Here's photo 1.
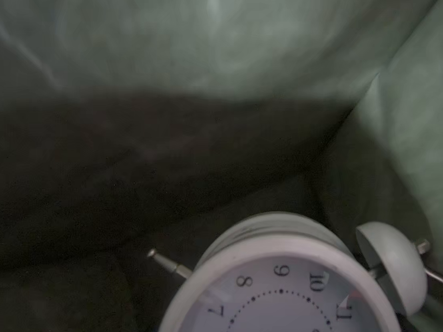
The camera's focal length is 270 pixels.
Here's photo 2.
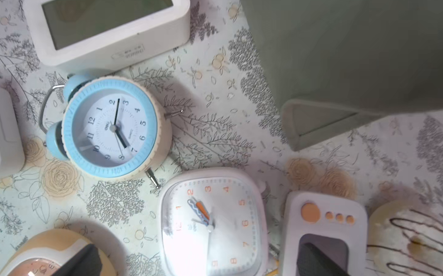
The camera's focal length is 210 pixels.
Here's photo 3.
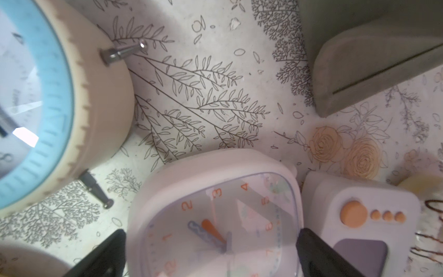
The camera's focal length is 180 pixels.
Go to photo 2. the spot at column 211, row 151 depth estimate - 8.6 inches.
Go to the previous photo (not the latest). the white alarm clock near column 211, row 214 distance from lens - 7.0 inches.
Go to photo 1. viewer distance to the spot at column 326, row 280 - 2.8 inches.
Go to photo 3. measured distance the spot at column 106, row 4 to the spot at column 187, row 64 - 2.1 inches.
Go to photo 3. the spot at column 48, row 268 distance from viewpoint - 4.2 inches.
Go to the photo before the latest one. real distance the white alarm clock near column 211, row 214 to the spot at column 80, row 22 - 7.7 inches.
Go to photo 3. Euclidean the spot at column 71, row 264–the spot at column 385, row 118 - 10.1 inches.
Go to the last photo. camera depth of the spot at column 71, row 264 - 4.3 inches.
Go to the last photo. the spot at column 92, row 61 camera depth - 2.3 inches.
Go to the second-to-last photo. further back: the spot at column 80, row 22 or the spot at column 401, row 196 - The spot at column 401, row 196.
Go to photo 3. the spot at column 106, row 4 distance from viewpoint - 3.8 inches.
